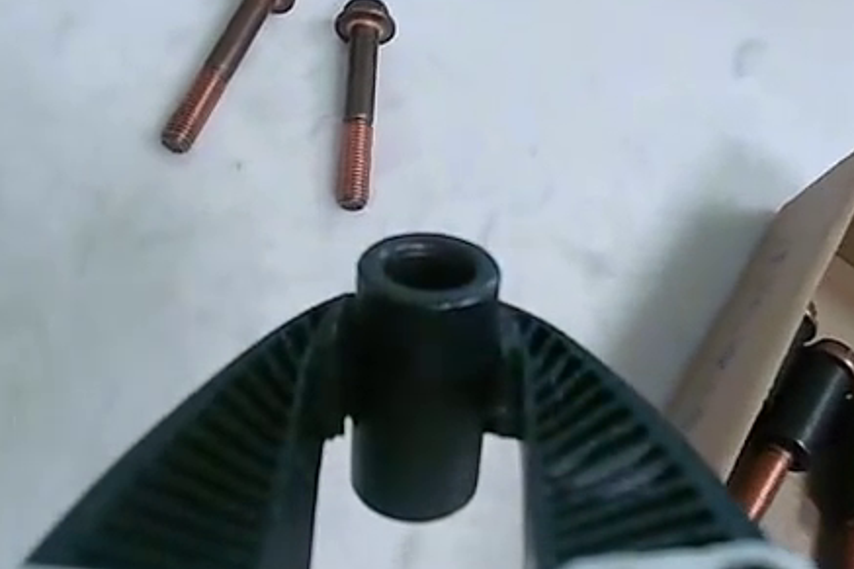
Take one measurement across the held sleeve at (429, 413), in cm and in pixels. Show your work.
Real size ≈ 4.2 cm
Edge pixels: (429, 233), (429, 521)
Apparent size = 521 - 233 = 288 px
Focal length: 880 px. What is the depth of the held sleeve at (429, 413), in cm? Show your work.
Distance from the camera = focal length * real size / apparent size = 880 * 4.2 / 288 = 12.8 cm
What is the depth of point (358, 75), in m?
0.293
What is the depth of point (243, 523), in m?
0.087
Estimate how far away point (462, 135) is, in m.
0.308
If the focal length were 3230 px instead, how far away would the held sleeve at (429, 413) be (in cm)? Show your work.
Distance from the camera = focal length * real size / apparent size = 3230 * 4.2 / 288 = 47.1 cm
